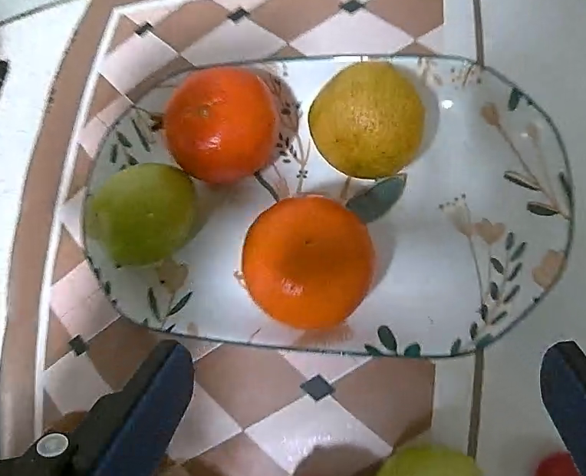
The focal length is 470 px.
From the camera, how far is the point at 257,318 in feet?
0.79

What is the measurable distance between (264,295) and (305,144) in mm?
98

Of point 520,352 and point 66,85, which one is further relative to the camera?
point 66,85

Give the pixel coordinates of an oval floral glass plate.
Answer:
(492, 163)

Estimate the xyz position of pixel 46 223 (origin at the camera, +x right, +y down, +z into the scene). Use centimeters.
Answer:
(-18.5, -0.9, 32.0)

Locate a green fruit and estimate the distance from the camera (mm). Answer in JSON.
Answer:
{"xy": [143, 213], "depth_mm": 235}

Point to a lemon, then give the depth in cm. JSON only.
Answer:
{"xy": [367, 117], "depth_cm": 20.7}

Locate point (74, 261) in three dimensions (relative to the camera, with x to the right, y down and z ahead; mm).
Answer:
(-153, 17, 305)

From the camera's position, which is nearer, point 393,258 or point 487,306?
point 487,306

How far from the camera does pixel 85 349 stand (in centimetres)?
28.9

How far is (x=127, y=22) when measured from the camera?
1.124 feet

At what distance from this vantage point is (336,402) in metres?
0.24

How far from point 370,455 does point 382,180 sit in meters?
0.15

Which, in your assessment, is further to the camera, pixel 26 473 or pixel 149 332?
pixel 149 332

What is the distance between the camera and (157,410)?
0.315ft

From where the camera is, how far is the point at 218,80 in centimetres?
23.2

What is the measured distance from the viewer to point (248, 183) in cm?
27.1

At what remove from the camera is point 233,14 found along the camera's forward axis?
1.023 ft

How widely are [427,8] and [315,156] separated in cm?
12.5
